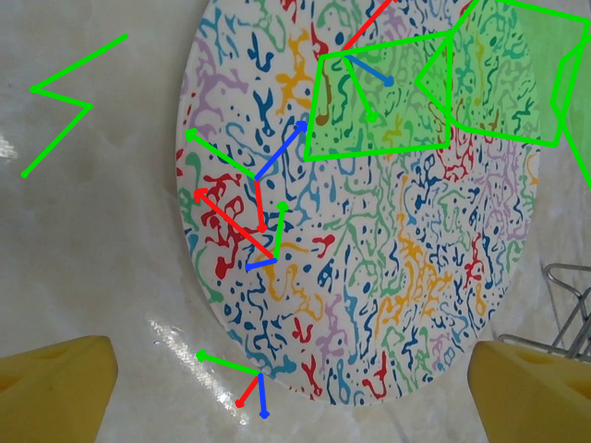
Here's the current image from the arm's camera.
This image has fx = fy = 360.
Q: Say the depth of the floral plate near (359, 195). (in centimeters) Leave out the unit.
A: 18.1
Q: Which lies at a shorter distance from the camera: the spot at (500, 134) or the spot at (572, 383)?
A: spot at (572, 383)
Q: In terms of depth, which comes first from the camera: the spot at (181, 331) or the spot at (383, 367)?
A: spot at (181, 331)
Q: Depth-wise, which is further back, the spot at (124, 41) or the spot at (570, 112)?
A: spot at (570, 112)
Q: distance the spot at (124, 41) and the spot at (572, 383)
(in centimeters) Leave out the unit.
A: 15.5
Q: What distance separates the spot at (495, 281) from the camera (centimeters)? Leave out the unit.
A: 24.9
